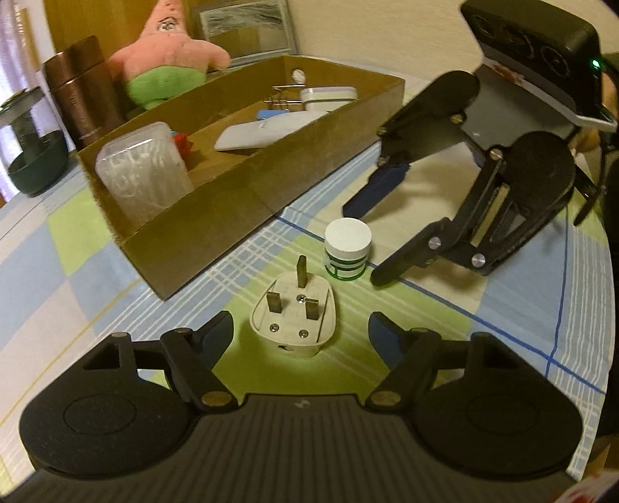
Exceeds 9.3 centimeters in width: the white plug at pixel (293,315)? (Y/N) N
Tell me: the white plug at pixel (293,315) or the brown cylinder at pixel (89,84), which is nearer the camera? the white plug
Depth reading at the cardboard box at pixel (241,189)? 19.1 centimeters
